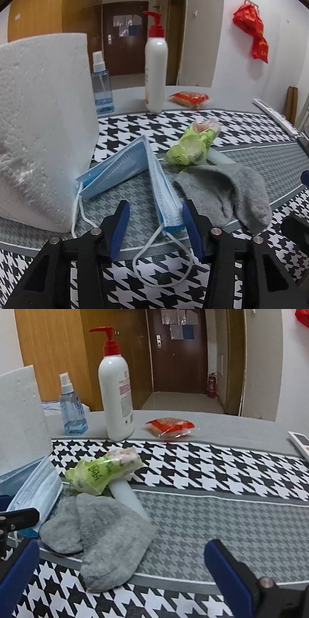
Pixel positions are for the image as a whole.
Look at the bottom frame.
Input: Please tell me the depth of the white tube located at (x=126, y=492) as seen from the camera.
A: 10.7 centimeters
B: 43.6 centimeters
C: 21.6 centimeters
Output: C
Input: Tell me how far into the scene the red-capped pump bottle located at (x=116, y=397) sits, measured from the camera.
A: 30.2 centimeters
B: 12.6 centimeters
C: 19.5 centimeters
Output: A
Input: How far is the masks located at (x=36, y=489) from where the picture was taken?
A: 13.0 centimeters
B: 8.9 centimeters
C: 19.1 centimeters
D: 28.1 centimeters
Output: C
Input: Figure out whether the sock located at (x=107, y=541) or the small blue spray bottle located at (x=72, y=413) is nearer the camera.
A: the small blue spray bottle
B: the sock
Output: B
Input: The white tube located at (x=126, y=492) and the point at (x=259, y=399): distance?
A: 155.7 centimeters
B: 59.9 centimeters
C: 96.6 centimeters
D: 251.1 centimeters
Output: A
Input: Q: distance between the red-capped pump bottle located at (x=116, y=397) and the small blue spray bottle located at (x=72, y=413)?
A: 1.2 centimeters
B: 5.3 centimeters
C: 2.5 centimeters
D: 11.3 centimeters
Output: D
